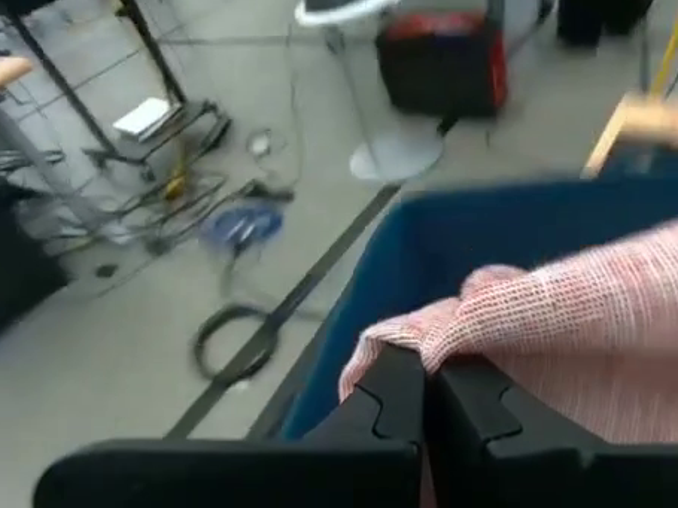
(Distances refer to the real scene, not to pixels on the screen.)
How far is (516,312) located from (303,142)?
7.429ft

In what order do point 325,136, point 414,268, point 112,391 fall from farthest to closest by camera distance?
point 325,136
point 112,391
point 414,268

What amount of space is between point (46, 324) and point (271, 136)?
4.110ft

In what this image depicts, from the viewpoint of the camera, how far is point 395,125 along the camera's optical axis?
7.002ft

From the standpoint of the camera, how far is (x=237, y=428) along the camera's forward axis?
134.9cm

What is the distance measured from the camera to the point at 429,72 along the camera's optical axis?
6.397 feet

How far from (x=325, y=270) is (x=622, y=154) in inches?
48.12

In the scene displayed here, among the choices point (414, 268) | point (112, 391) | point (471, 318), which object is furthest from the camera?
point (112, 391)

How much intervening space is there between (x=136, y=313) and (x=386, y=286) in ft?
5.96

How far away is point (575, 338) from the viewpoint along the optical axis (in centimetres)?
9.6

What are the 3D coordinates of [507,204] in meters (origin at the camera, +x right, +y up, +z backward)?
(0.071, 0.021, -0.197)

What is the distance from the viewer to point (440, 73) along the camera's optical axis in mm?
1930

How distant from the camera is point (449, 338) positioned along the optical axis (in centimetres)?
9.0

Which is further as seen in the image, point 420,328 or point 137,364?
point 137,364

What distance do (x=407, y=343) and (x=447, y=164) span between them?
1.84m

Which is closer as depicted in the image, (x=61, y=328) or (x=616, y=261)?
(x=616, y=261)

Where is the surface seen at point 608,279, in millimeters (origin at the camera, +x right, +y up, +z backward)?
(58, -5, -98)

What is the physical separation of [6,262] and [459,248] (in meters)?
2.22

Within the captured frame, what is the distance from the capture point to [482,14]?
69.82 inches

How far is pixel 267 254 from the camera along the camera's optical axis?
1819 mm

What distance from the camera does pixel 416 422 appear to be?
62mm

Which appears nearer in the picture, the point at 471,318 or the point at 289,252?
the point at 471,318

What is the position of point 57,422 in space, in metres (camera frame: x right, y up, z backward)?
(-0.867, -0.522, -1.553)
